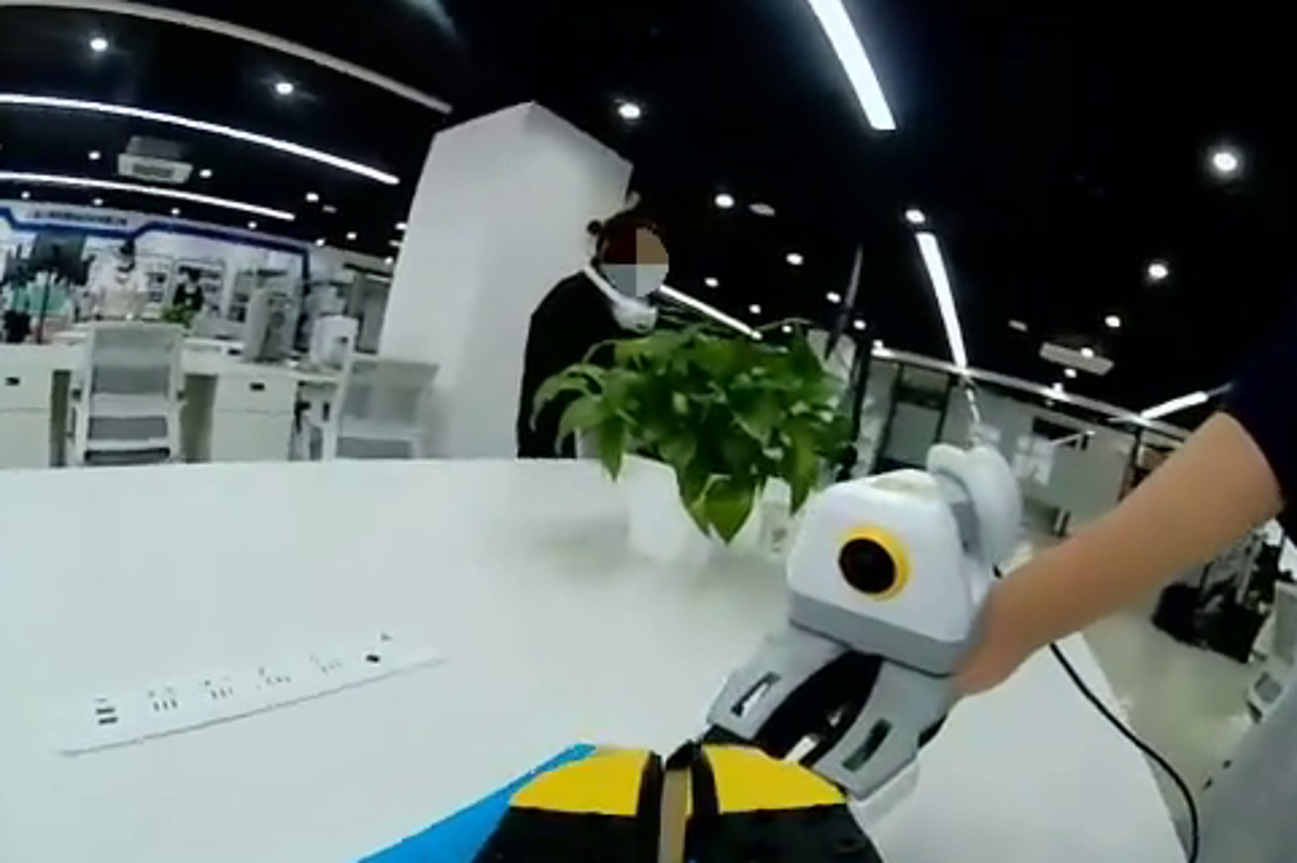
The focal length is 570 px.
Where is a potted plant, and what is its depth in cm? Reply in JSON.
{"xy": [718, 422], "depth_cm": 63.4}
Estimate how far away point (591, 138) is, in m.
3.19
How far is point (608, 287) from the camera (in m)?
1.47
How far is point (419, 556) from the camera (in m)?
0.55
